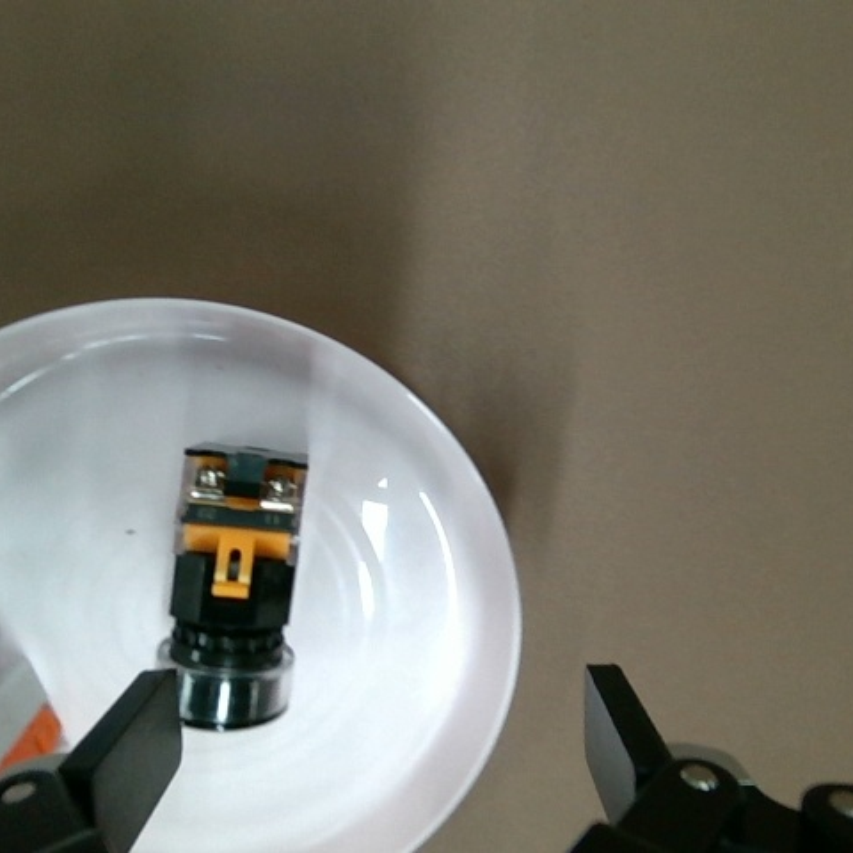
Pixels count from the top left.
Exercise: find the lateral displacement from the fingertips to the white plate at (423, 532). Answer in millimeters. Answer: right 10
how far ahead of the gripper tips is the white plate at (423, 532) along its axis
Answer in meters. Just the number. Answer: 0.037
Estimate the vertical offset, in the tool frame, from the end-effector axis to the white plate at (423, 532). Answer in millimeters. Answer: up 26
